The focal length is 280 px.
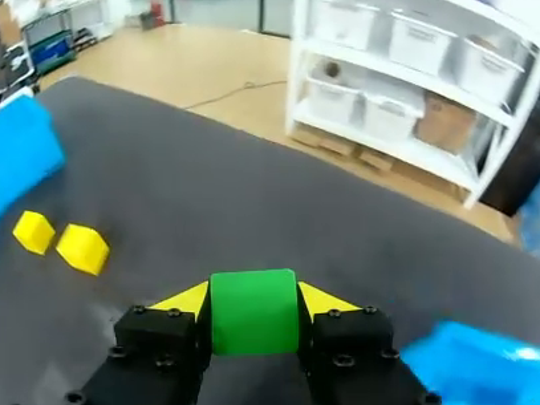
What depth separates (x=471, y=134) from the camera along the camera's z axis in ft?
4.412

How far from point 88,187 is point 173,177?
107mm

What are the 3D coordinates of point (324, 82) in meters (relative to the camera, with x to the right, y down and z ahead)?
(0.265, -0.574, 1.252)

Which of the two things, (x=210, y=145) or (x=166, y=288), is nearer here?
(x=166, y=288)

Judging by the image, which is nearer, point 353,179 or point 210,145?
point 353,179

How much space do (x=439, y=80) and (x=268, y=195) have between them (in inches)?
44.54

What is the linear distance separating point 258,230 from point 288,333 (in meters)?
0.155

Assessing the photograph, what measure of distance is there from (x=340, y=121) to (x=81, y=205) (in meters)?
1.338

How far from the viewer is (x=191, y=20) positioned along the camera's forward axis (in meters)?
3.203

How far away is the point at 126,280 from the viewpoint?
0.691 feet

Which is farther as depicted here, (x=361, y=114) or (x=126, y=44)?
(x=126, y=44)

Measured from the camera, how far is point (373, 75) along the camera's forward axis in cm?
132.0

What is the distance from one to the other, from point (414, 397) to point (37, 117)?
0.413 meters

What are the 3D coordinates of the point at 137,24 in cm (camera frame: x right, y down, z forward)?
(-201.3, -266.4, 326.7)

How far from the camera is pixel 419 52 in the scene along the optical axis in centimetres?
93.9

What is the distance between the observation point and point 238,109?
5.723ft

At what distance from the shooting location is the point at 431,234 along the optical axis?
0.833 feet

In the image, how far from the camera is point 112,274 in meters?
0.213

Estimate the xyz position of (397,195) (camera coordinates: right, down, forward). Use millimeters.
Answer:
(140, -6, 287)

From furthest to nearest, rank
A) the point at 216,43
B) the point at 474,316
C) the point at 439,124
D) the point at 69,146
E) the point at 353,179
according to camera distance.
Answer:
the point at 216,43, the point at 439,124, the point at 69,146, the point at 353,179, the point at 474,316

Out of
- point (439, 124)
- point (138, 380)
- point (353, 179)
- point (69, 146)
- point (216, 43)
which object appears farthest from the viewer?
point (216, 43)

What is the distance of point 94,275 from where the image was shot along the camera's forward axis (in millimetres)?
209

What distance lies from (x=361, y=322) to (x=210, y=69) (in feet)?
8.010
